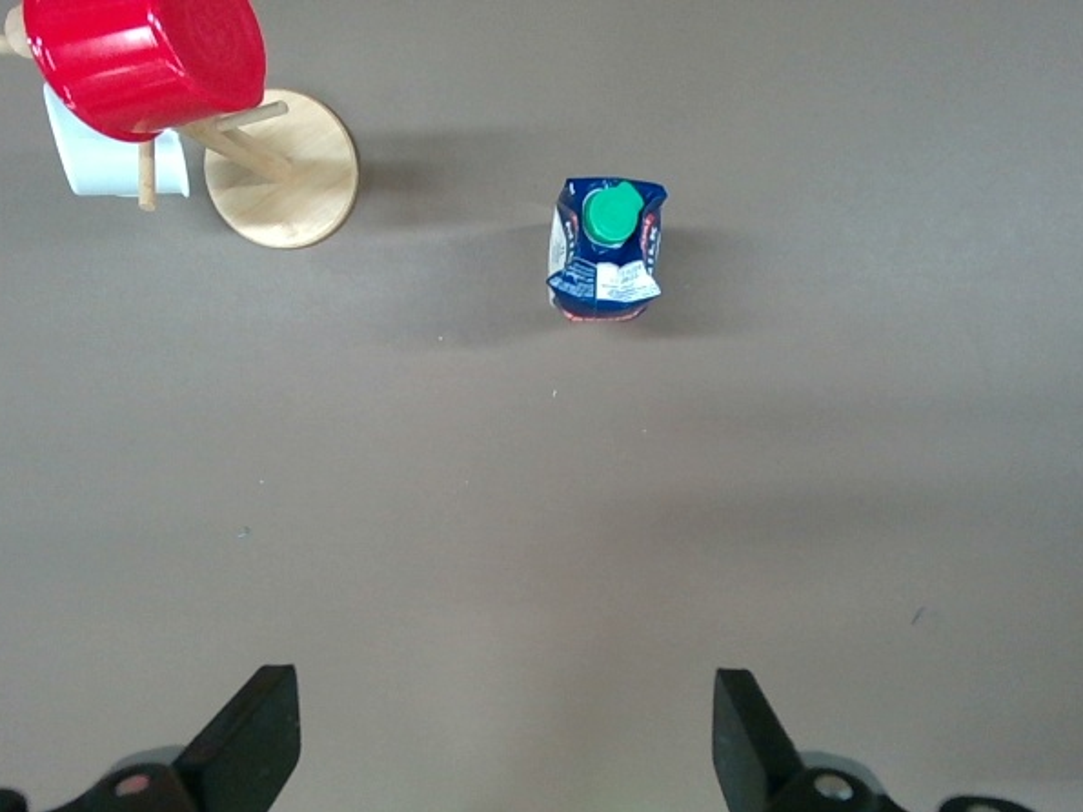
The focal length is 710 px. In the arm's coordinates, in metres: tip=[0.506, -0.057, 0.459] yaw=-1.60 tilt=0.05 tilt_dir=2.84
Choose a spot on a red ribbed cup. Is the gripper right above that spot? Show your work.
Red ribbed cup: at (144, 59)
Where the gripper would land: (545, 445)
Gap right in the image ≈ -0.155 m
Gap up in the image ≈ 0.207 m
Image right, in the arm's axes = (cos(yaw), sin(yaw)) = (cos(-1.60), sin(-1.60)) = (-0.029, -1.000)
Image up, in the arm's axes = (-sin(yaw), cos(yaw)) = (1.000, -0.029)
Move = gap right × image right + gap up × image up = -0.155 × (-0.029, -1.000) + 0.207 × (1.000, -0.029) = (0.211, 0.149) m
New position = tip + move = (0.506, -0.057) + (0.211, 0.149) = (0.717, 0.092) m
Length of the move = √(0.211² + 0.149²) = 0.258 m
Lined up (within 0.02 m)? 0.258 ≥ 0.02, so no
